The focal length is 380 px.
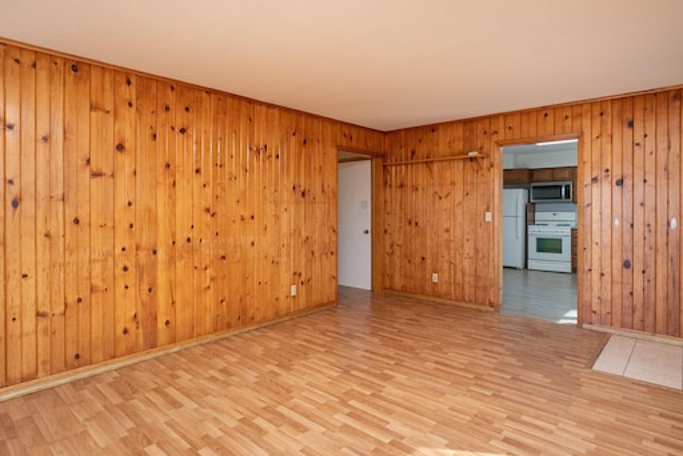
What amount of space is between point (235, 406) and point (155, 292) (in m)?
1.40

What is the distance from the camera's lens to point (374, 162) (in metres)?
6.13

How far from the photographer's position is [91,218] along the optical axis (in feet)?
9.58

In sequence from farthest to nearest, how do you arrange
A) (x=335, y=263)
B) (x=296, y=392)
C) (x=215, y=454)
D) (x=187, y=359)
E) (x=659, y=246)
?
(x=335, y=263) > (x=659, y=246) > (x=187, y=359) > (x=296, y=392) > (x=215, y=454)

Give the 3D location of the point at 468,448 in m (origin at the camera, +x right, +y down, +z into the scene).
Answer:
(0.68, 1.20, 2.18)

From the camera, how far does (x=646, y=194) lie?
4.18 metres

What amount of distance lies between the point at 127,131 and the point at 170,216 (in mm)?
820

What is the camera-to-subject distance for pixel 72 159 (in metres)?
2.81

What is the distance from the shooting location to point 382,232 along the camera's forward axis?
242 inches

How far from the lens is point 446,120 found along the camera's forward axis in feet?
17.6

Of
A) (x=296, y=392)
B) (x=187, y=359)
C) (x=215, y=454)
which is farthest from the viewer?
(x=187, y=359)

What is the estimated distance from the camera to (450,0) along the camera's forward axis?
2189 millimetres

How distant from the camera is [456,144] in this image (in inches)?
212

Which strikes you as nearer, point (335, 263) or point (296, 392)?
point (296, 392)

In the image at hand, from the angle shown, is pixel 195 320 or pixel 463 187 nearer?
pixel 195 320

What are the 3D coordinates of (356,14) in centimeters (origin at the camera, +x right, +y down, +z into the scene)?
(8, -129, 229)

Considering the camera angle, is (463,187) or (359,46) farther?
(463,187)

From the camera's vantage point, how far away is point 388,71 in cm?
330

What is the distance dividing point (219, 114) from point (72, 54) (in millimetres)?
1339

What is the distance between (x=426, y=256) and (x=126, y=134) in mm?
4190

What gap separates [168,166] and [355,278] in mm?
3809

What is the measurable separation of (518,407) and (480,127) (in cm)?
362

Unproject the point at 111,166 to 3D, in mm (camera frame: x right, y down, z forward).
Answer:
(-1918, -516, 3029)
